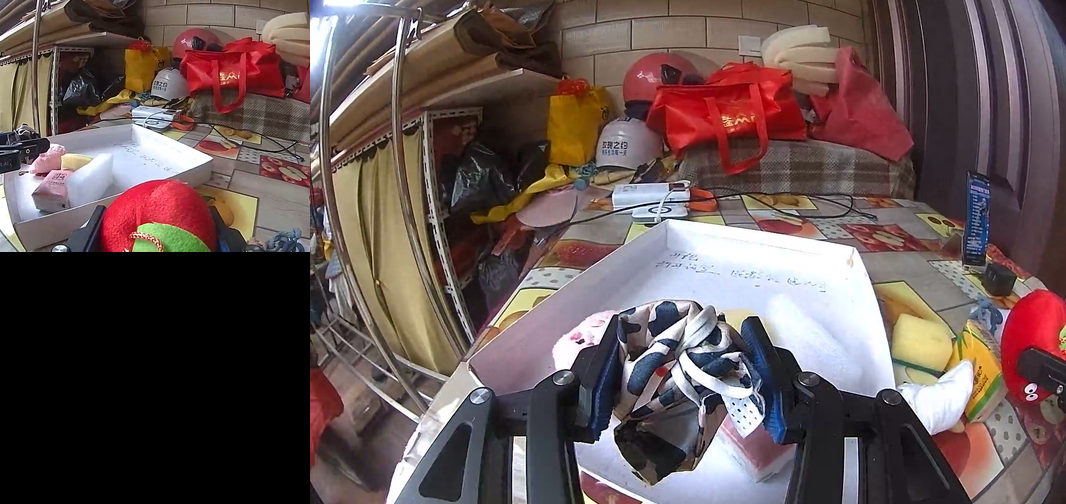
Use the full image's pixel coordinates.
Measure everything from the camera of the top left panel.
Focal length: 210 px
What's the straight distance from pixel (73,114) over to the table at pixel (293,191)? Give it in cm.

120.9

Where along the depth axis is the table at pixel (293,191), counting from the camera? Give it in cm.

30.1

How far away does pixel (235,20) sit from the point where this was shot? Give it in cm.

96.5

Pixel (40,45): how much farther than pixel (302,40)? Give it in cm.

40.6

